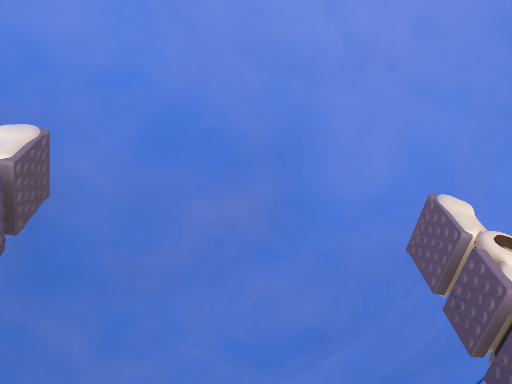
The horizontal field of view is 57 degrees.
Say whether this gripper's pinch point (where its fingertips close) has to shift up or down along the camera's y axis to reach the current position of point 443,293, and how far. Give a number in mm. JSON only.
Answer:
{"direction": "down", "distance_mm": 30}

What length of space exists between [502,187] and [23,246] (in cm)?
23.3

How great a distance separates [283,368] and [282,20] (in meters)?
0.19

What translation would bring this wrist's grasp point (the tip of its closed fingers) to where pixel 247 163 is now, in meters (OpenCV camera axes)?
(0.000, -0.013, 0.064)

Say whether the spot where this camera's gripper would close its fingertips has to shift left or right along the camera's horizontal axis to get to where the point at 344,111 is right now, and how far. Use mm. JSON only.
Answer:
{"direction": "right", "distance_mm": 43}

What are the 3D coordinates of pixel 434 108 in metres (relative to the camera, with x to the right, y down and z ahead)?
(0.082, -0.038, 0.219)

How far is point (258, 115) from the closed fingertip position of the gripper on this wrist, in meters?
0.06

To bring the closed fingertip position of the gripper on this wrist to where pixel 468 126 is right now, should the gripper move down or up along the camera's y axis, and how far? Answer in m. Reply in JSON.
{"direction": "up", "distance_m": 0.032}

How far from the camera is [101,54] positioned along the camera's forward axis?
18.1cm

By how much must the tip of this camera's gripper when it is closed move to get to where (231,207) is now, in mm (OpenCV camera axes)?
(-7, 7, 73)

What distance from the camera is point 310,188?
8.88 inches

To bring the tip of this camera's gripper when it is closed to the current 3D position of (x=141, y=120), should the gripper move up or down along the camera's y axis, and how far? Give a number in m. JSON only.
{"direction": "up", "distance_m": 0.030}

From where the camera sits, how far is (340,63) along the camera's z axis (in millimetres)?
201

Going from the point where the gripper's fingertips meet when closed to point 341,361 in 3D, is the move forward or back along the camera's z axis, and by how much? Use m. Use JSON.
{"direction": "forward", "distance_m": 0.130}

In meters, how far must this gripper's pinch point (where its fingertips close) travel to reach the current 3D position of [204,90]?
0.06

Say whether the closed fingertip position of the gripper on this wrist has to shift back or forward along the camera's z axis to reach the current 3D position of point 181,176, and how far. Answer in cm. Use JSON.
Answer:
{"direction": "forward", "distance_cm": 6.1}

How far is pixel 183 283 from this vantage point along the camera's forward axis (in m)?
0.24

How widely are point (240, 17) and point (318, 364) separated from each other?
0.653 ft

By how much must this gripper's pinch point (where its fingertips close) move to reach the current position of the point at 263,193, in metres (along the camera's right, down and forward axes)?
(0.008, 0.000, 0.072)

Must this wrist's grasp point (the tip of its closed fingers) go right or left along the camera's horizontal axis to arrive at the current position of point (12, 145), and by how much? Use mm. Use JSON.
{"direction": "left", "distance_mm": 58}
